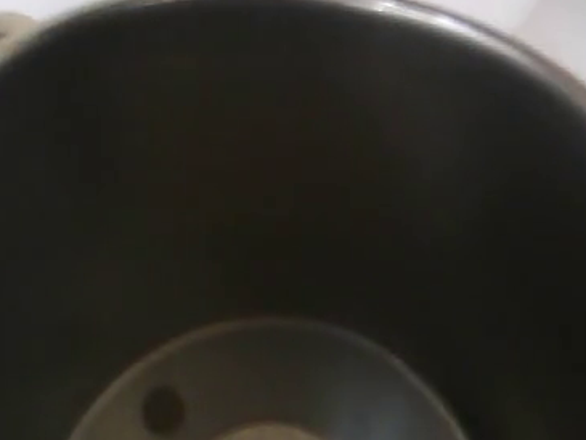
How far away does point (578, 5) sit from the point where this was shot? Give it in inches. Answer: About 18.2 in.
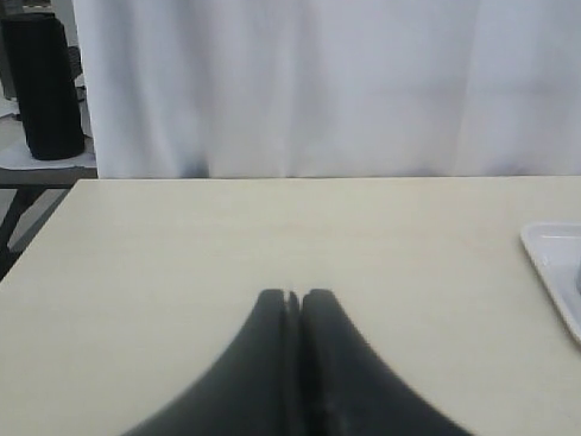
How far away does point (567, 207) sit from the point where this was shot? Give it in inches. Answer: About 24.6 in.
